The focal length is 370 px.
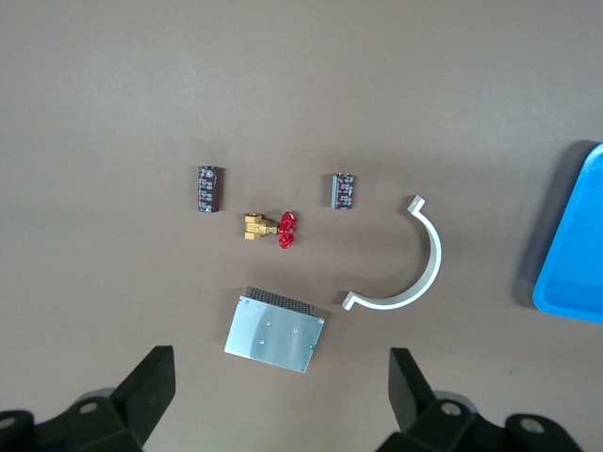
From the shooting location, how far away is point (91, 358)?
59.4cm

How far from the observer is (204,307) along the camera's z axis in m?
0.574

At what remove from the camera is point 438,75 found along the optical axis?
49.0 centimetres

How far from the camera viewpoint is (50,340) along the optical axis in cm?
58.3

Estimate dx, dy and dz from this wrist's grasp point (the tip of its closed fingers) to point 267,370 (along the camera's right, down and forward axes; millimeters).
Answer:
(-52, 171, 440)

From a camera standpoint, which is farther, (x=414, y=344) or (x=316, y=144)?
(x=414, y=344)

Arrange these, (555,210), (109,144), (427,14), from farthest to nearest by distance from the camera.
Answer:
1. (555,210)
2. (109,144)
3. (427,14)

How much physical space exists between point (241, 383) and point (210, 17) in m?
0.552

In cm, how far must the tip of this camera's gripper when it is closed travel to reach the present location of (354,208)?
39.3

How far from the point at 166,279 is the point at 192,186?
0.152 meters

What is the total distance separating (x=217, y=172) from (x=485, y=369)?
21.27 inches

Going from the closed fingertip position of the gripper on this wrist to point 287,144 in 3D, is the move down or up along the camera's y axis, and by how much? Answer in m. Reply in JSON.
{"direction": "up", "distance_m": 0.182}

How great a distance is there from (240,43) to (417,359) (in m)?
0.548

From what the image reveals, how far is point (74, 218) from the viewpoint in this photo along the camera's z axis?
0.534 metres

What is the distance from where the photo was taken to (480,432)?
0.100 m

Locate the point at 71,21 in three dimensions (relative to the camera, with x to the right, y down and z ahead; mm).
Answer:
(-300, -269, 466)

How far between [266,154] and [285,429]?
47.2 cm

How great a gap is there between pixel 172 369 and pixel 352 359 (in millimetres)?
489

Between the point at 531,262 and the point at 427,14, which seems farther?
the point at 531,262

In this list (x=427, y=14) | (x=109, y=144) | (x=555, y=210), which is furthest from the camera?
(x=555, y=210)

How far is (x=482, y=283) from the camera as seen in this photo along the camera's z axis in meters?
0.570

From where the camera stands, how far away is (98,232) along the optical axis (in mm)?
539

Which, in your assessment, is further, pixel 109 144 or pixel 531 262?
pixel 531 262

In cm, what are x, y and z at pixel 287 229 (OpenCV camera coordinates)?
(-2.3, -0.1, 50.1)

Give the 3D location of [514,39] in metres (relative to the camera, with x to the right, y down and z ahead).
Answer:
(0.279, -0.253, 0.479)

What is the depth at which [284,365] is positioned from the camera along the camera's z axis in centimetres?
56.3

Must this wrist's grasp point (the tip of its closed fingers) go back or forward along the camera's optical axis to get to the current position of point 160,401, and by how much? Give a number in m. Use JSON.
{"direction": "back", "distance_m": 0.028}
